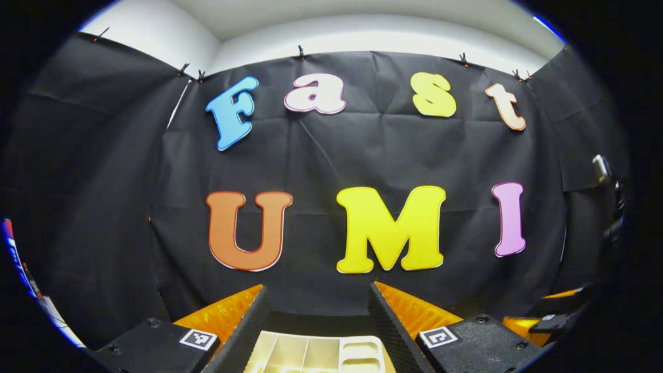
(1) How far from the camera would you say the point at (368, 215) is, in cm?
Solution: Around 56.1 cm.
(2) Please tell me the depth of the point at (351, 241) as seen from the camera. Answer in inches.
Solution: Looks like 21.5 in.
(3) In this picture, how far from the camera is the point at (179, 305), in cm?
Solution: About 47.9 cm from the camera.
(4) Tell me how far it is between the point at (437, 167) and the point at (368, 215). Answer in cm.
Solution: Looks like 28.1 cm.
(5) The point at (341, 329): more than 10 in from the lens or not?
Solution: yes
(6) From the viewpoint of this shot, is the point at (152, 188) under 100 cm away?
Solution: yes
